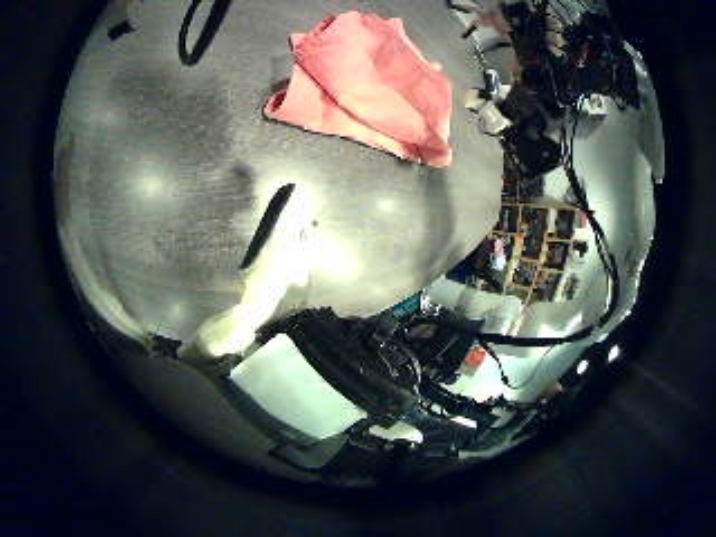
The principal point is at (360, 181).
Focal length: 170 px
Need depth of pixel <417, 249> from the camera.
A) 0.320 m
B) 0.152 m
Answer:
A) 0.320 m
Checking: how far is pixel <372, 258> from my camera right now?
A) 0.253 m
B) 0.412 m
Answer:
A) 0.253 m
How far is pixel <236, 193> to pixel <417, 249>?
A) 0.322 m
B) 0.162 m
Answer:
A) 0.322 m
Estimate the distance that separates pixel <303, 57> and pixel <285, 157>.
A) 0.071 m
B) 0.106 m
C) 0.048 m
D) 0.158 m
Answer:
B) 0.106 m
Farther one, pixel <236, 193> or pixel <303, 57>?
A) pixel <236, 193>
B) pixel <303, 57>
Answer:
A) pixel <236, 193>
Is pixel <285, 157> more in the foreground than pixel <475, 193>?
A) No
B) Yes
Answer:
B) Yes
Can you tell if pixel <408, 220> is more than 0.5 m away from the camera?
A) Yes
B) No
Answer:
B) No
